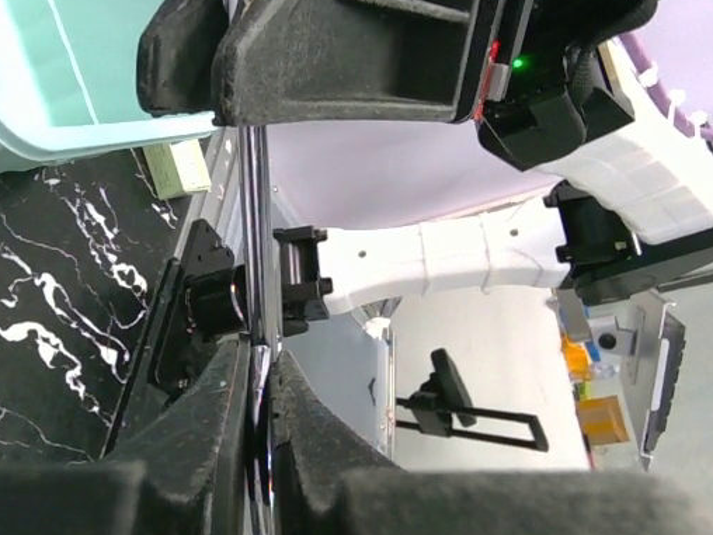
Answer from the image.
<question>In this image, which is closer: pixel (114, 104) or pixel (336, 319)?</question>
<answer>pixel (114, 104)</answer>
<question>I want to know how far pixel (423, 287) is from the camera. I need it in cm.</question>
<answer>51.2 centimetres</answer>
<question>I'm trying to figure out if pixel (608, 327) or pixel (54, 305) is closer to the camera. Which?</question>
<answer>pixel (54, 305)</answer>
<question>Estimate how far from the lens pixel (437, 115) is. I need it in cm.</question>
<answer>15.4 centimetres</answer>
